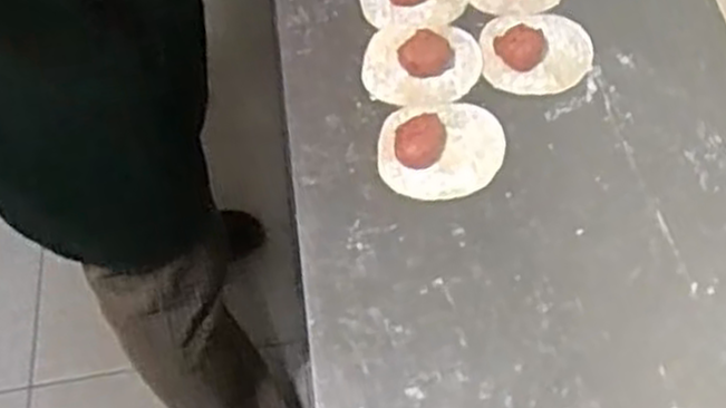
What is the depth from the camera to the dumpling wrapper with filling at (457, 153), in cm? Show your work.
Edge pixels: (376, 153), (506, 153)
Actual size across the line of sight ~ 8.8 cm
Size in the image = 506 - 376 = 130 px
Focal length ~ 890 px
Distance = focal length * actual size / size in the image = 890 * 8.8 / 130 = 60.2 cm
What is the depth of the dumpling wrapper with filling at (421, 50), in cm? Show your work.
Edge pixels: (361, 65), (482, 65)
Actual size across the line of sight ~ 8.8 cm
Size in the image = 482 - 361 = 121 px
Distance = focal length * actual size / size in the image = 890 * 8.8 / 121 = 64.7 cm
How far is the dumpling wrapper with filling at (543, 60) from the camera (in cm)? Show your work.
Edge pixels: (481, 55), (594, 55)
Actual size across the line of sight ~ 8.3 cm
Size in the image = 594 - 481 = 113 px
Distance = focal length * actual size / size in the image = 890 * 8.3 / 113 = 65.4 cm
